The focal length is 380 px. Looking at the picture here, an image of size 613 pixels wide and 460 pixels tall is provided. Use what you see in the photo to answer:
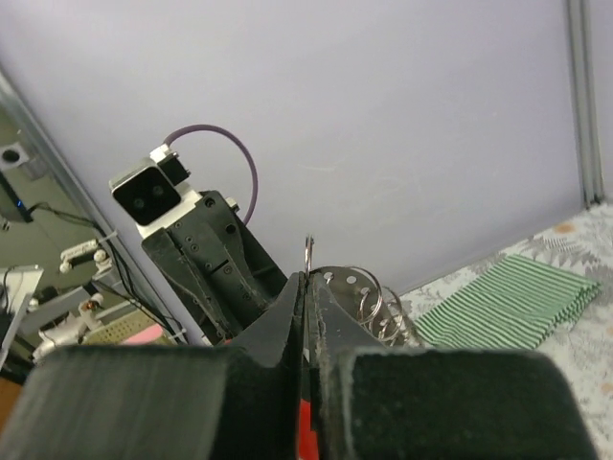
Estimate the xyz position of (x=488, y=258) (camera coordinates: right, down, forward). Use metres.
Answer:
(0.397, 0.053, 0.827)

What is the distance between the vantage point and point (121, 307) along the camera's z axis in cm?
131.4

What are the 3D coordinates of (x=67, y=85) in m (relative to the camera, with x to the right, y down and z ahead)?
(-0.421, -0.258, 0.644)

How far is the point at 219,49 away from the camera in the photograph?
2.175 ft

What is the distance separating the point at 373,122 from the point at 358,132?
35mm

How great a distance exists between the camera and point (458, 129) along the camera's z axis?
791 mm

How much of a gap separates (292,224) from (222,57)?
1.140 ft

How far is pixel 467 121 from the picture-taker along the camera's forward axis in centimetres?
78.8

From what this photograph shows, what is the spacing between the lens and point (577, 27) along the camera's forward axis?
729mm

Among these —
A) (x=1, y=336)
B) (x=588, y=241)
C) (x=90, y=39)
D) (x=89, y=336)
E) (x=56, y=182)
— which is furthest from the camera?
(x=89, y=336)

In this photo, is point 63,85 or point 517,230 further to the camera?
point 517,230

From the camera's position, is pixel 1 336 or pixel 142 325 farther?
pixel 142 325

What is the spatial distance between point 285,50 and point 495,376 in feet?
2.42

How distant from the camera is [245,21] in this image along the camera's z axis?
654mm

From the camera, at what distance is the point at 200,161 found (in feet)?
2.38

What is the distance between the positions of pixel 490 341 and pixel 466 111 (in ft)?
1.52

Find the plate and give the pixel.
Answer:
(346, 281)

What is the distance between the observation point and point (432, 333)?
0.69 metres
